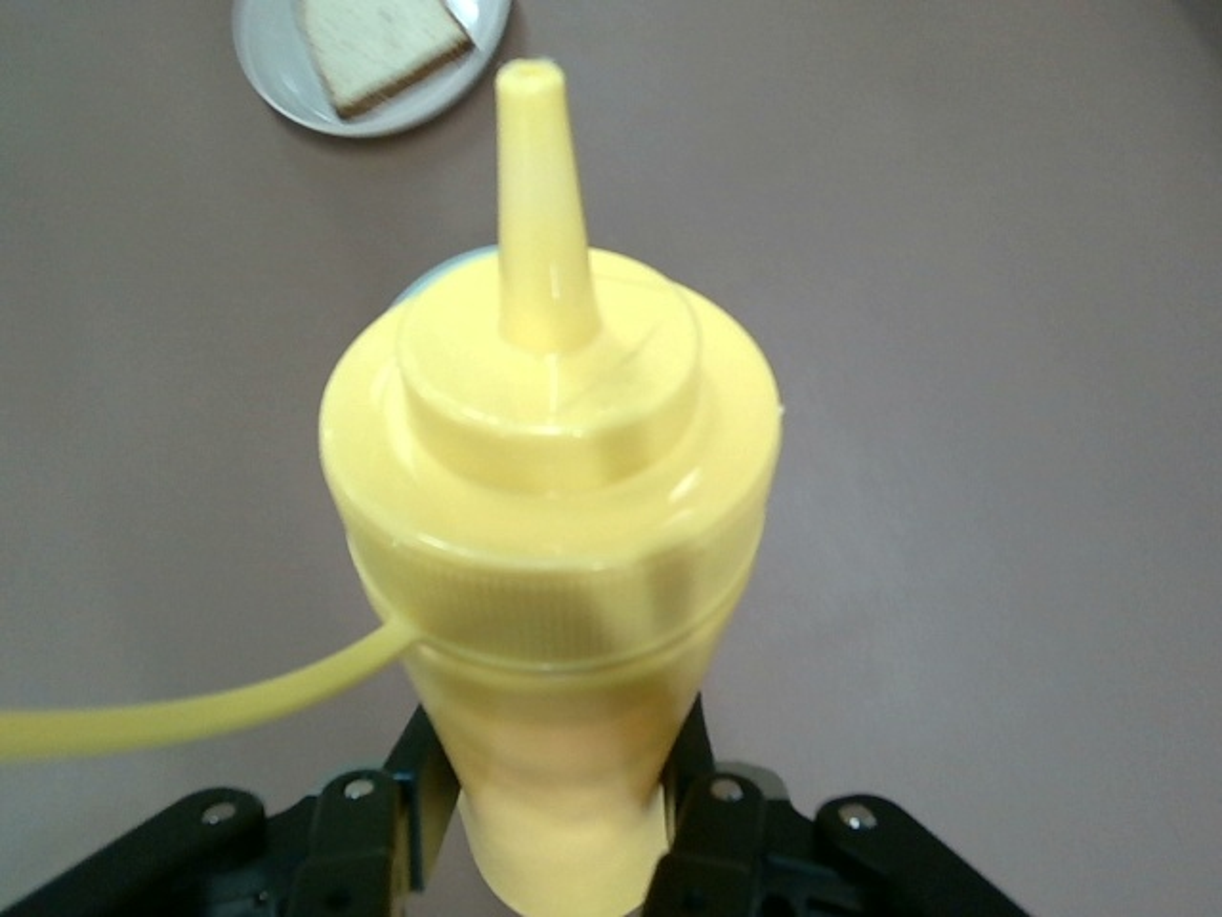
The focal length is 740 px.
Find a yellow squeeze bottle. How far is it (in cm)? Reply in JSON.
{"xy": [554, 425], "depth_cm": 8.3}
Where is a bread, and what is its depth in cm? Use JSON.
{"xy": [375, 48], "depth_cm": 51.5}
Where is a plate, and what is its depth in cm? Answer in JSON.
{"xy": [273, 56], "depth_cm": 53.0}
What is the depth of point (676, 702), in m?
0.116
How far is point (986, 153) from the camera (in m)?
0.452
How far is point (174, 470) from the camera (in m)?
0.505
